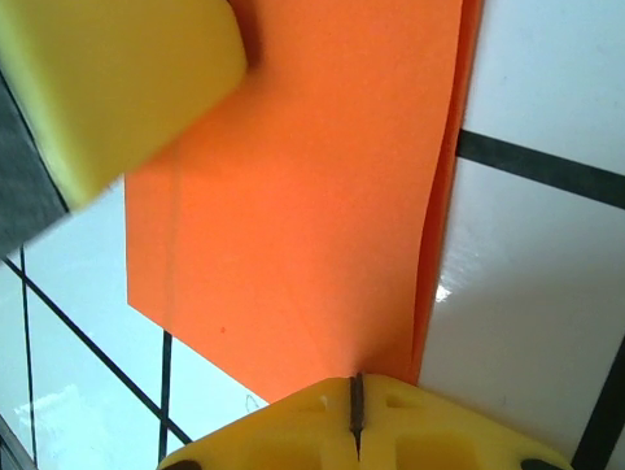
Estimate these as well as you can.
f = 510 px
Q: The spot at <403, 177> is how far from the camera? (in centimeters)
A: 7.9cm.
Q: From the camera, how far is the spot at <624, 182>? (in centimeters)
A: 5.9cm.
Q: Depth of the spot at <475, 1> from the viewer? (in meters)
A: 0.066m.
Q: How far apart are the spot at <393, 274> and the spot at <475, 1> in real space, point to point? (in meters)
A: 0.043m.
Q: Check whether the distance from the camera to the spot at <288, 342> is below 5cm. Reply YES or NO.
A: NO.
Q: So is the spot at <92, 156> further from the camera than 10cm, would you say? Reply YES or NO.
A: NO.
